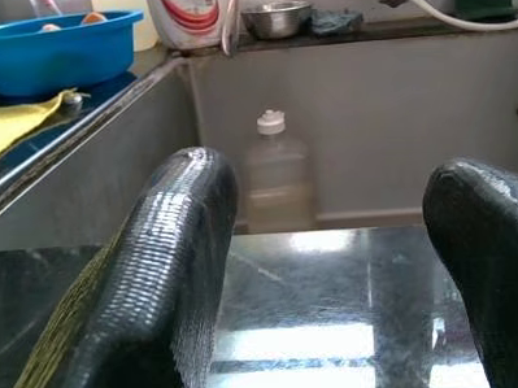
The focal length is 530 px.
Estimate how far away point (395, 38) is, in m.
0.554
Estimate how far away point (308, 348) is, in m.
0.130
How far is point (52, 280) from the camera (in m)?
0.174
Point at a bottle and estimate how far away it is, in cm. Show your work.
Position in the image: (278, 173)
Edges: (245, 172), (309, 170)
Apparent span = √((309 - 245)² + (172 - 170)²) = 64 px
Actual span ≈ 6.8 cm
Depth = focal length · actual span / apparent span = 530 · 6.8 / 64 = 56.3 cm
